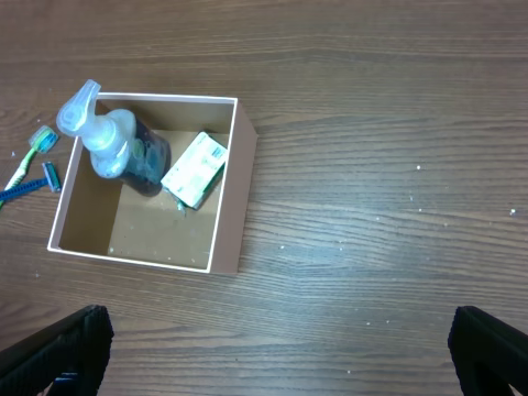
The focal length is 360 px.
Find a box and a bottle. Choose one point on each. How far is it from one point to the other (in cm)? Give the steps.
Box: at (118, 226), depth ~ 48.3 cm
Bottle: at (130, 152), depth ~ 39.9 cm
Gap in the image plane ~ 10.3 cm
Depth gap = 48.3 - 39.9 = 8.4 cm
Distance = sqrt(gap in the image plane**2 + depth gap**2) = sqrt(10.3**2 + 8.4**2) = 13.3 cm
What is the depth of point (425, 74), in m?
0.46
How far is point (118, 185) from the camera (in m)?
0.48
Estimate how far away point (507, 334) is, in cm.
7.3
